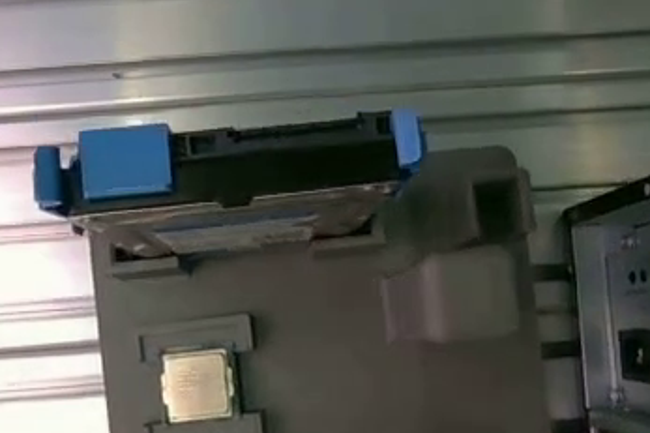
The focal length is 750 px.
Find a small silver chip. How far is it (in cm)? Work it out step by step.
Position in the image: (199, 375)
Edge pixels: (161, 388), (232, 382)
Size in the image = sqrt((232 - 161)**2 + (388 - 382)**2) = 71 px
Actual size ~ 3.4 cm
Distance from the camera = focal length * actual size / size in the image = 750 * 3.4 / 71 = 35.9 cm
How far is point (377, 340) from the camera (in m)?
0.37
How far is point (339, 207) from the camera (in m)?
0.25
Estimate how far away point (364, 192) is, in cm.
23.2
